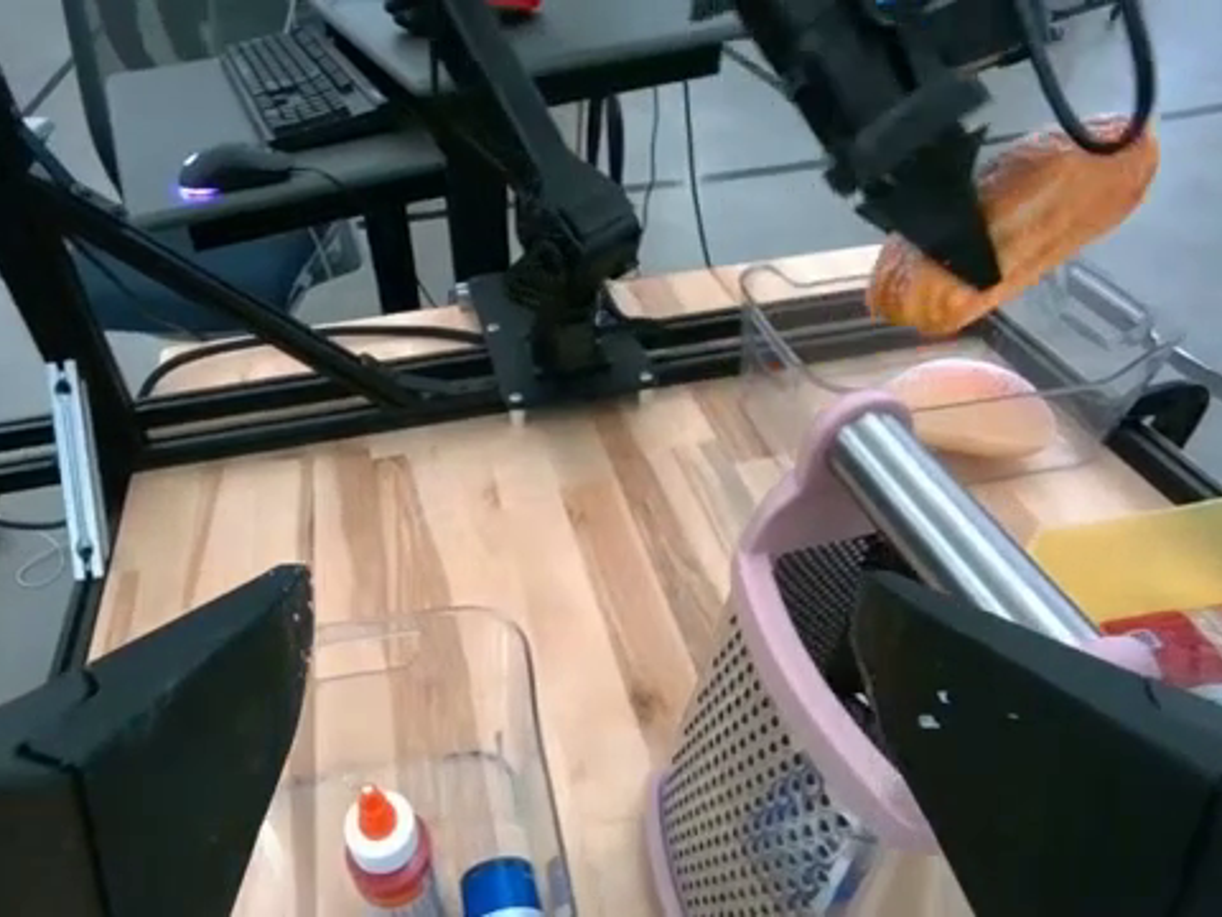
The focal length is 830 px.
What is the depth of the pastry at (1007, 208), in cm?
42.5
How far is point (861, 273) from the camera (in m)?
0.816
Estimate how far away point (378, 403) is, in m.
0.666
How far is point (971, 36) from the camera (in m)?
0.395
